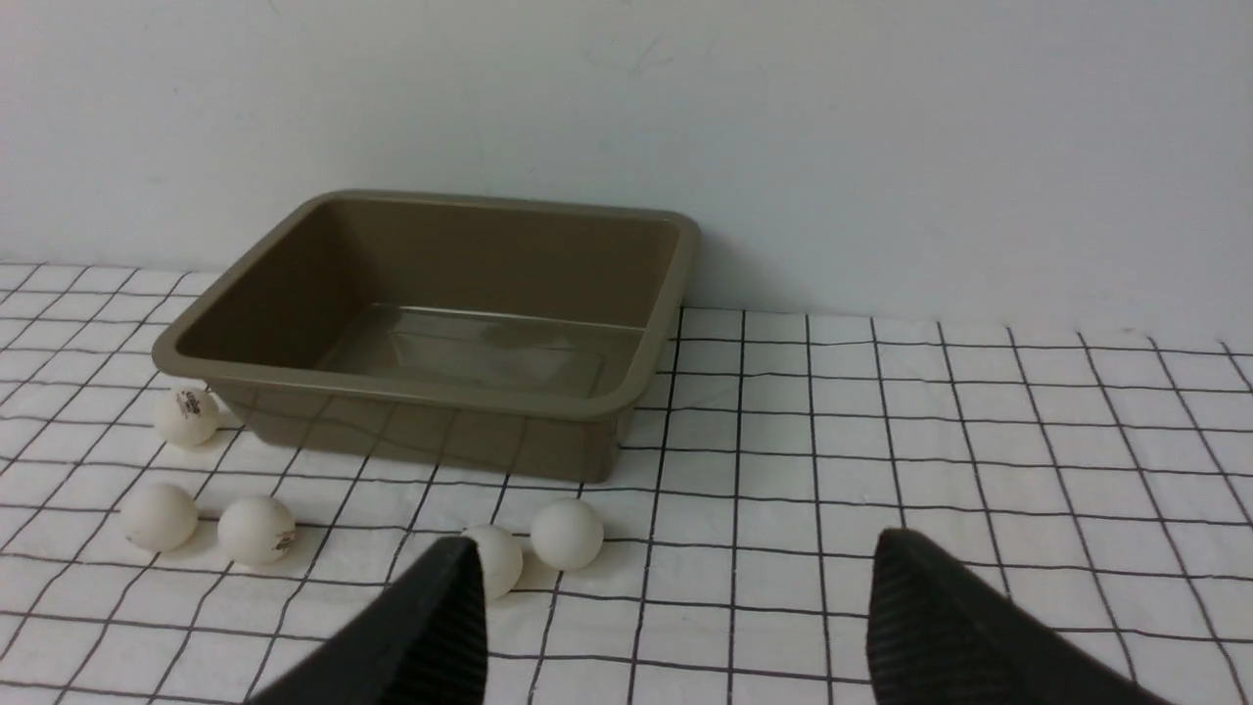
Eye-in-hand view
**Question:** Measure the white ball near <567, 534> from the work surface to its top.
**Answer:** 3.6 centimeters.

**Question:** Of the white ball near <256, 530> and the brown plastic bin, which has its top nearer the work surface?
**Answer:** The white ball.

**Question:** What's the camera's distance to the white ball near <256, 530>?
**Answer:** 49.5 centimeters.

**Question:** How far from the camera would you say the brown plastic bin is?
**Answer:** 68.0 centimeters.

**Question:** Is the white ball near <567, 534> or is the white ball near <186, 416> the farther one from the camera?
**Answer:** The white ball near <186, 416>.

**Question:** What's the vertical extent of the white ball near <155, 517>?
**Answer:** 3.4 centimeters.

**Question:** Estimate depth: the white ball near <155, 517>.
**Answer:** 50.9 centimeters.

